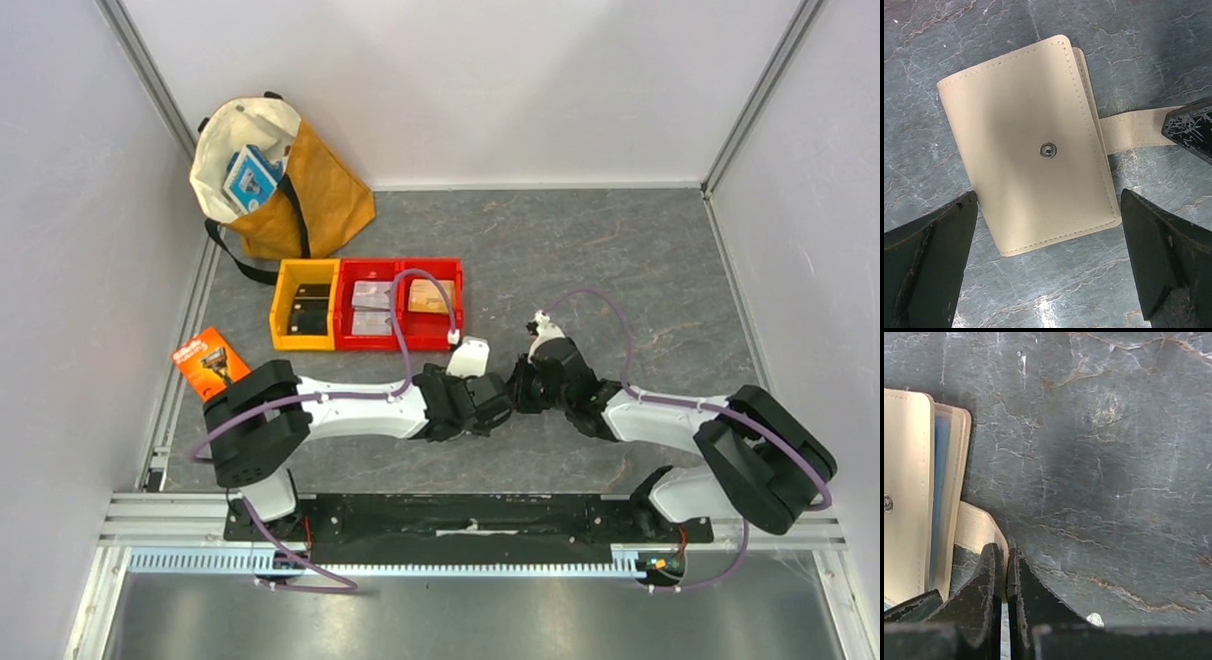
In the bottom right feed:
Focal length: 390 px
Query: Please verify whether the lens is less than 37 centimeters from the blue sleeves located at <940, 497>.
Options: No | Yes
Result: Yes
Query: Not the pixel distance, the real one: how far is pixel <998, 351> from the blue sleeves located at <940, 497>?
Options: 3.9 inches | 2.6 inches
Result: 2.6 inches
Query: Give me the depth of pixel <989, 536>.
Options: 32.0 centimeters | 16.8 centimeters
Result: 16.8 centimeters
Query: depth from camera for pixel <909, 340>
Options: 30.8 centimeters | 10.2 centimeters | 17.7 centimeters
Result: 17.7 centimeters
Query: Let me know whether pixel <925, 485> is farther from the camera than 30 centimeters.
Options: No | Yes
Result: No
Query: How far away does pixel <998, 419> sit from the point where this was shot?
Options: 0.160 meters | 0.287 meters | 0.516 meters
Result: 0.160 meters
